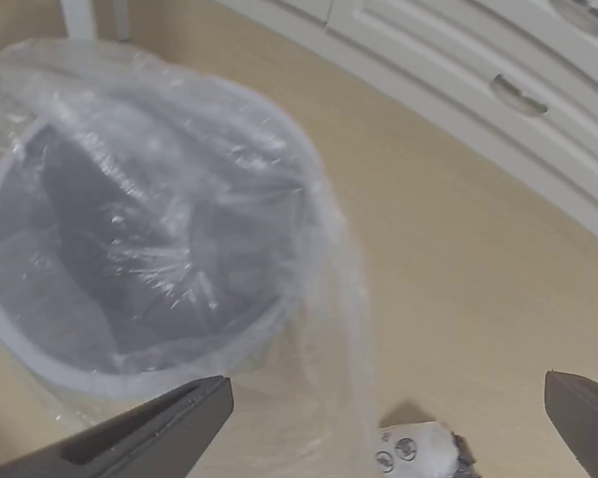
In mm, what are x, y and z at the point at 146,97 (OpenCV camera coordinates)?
(-126, -108, 257)

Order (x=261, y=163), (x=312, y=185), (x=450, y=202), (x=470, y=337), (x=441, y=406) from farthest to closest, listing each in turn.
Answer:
(x=450, y=202) > (x=470, y=337) > (x=441, y=406) > (x=261, y=163) > (x=312, y=185)

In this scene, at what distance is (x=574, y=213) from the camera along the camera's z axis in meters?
0.557

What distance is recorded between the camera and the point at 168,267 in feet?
0.965

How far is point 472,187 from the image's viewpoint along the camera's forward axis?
573mm

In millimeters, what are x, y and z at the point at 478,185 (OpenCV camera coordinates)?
(336, -100, 578)

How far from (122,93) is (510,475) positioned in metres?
0.590

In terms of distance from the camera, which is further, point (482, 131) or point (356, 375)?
point (482, 131)

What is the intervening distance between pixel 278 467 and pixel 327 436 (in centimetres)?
6.4

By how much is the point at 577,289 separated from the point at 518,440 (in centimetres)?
31.3

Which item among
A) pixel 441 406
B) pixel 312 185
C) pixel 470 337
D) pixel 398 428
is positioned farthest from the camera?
pixel 470 337

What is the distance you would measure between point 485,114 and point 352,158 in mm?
270

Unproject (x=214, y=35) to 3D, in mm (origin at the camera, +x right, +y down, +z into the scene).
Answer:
(-205, -437, 685)

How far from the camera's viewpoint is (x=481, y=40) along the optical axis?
17.79 inches

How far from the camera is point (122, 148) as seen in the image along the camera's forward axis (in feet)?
0.883

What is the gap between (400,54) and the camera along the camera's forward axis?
57.0 centimetres

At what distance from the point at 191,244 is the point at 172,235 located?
1.8cm

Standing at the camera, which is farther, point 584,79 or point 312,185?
point 584,79

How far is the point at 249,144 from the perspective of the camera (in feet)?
0.886

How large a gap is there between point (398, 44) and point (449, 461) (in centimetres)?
65.0

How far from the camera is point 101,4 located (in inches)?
27.44

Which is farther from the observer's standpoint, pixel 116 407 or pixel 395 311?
pixel 395 311

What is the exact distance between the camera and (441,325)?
437 millimetres
